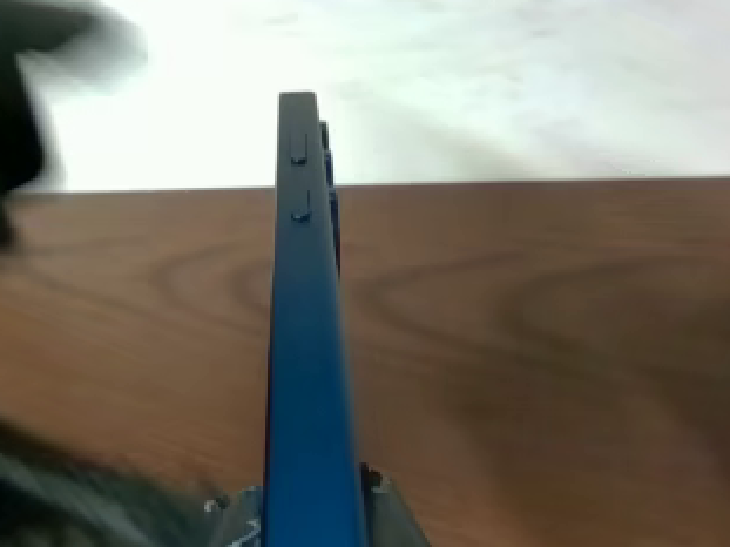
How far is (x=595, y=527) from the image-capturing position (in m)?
0.332

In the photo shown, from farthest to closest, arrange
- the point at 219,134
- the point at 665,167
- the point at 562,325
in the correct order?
1. the point at 219,134
2. the point at 665,167
3. the point at 562,325

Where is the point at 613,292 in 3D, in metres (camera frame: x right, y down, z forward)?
(0.131, 0.010, 0.420)

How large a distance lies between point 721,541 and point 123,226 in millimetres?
519

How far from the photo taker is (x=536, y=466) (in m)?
0.362

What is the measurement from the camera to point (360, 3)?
1.484 feet

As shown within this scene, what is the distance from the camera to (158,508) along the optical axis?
13.1 centimetres

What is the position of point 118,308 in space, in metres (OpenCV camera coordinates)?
(-0.192, 0.027, 0.578)

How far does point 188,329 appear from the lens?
1.726 ft

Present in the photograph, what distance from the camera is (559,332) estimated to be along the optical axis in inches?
16.23

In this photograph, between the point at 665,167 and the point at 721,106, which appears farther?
the point at 665,167

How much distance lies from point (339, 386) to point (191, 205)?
1.880 ft

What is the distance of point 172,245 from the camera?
0.609 metres

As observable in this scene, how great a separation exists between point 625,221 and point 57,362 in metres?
0.407

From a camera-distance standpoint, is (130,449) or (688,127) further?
(130,449)

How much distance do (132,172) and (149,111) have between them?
9.0cm

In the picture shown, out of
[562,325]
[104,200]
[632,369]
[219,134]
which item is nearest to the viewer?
[632,369]

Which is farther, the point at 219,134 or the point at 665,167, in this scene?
the point at 219,134

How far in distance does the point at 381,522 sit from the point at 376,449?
329 mm

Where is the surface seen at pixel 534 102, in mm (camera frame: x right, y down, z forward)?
(98, -101, 461)

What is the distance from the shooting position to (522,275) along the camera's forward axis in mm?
451

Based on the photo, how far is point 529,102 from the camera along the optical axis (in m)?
0.462

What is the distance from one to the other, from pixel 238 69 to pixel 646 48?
0.868 feet
